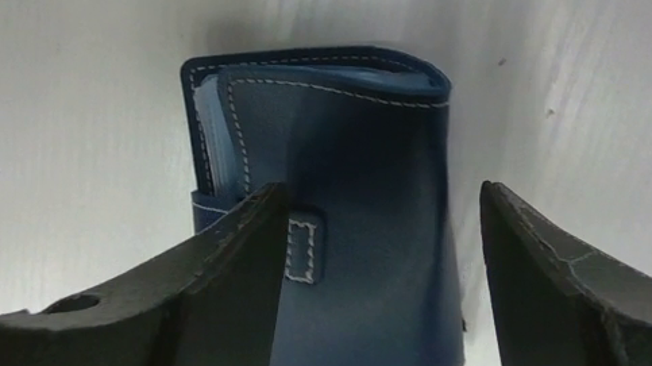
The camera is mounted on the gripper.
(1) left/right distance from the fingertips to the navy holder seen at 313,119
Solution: 1.6 centimetres left
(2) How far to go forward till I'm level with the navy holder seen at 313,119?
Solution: roughly 1.0 centimetres
